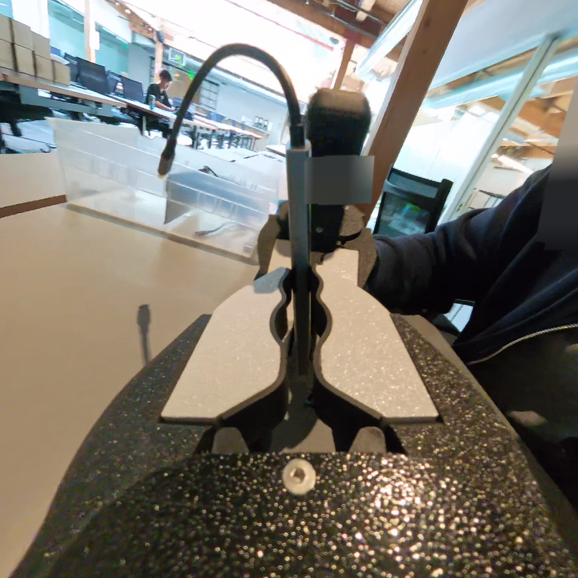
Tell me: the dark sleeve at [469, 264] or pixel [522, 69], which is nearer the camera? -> the dark sleeve at [469, 264]
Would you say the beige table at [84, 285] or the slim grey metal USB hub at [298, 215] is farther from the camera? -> the beige table
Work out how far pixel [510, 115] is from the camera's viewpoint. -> 2389 millimetres
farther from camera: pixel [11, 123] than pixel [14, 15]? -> no
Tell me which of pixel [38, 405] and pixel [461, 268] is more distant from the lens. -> pixel [461, 268]
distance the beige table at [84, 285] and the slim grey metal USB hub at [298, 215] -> 245 millimetres
